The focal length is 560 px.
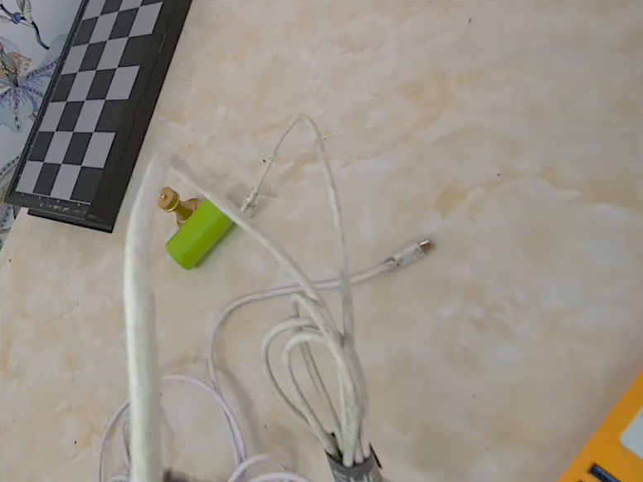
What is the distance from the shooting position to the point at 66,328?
0.506m

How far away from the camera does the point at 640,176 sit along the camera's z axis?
35.6cm

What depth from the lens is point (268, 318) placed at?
419 mm

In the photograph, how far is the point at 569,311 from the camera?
1.142ft

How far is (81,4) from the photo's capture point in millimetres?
628

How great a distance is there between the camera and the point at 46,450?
1.541 feet

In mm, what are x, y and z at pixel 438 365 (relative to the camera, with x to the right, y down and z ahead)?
(61, 66, 363)

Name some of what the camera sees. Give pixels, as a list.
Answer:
- white cable (140, 333)

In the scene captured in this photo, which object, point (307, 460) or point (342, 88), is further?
point (342, 88)

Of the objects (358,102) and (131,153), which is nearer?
(358,102)

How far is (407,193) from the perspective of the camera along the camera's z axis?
0.406 meters

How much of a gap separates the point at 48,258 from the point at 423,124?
39.4 centimetres

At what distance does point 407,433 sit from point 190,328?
0.177 m

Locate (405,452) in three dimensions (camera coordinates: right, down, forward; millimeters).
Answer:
(42, 112, 355)

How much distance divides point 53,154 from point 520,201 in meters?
0.438

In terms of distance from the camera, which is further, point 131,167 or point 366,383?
point 131,167

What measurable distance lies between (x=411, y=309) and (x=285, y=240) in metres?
0.103

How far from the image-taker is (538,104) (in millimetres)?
390
